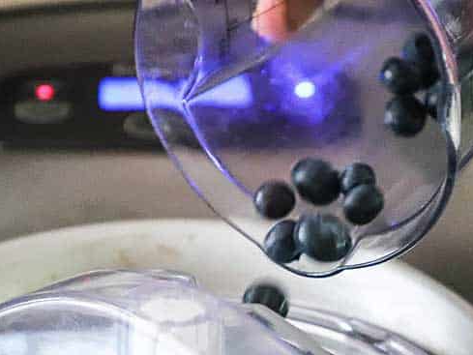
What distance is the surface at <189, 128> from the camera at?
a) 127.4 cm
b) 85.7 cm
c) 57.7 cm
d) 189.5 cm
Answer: c
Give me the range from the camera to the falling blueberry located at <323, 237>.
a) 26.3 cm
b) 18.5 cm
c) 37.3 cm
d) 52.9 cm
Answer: d
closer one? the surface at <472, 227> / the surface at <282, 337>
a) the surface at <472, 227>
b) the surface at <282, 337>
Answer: b
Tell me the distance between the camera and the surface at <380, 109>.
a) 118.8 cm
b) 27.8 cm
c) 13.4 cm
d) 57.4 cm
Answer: d
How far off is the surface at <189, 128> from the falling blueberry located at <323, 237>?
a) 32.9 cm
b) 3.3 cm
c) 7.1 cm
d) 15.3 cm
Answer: c
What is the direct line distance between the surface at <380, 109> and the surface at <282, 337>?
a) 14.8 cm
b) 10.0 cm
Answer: b
